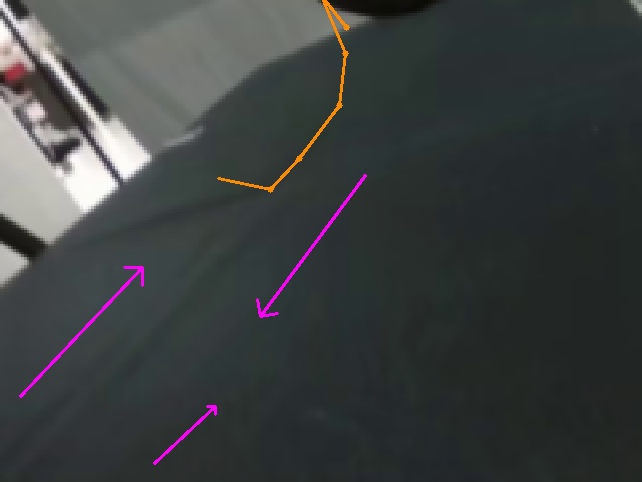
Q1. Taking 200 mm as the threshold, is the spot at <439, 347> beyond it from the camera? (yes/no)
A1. Yes.

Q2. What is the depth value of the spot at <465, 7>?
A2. Approximately 656 mm.

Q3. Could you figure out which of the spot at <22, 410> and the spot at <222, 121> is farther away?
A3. The spot at <222, 121>.

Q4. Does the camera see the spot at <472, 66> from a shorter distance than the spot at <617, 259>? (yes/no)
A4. No.

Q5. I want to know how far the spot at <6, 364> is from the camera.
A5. Approximately 473 mm.

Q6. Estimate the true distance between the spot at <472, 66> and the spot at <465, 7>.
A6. Approximately 153 mm.

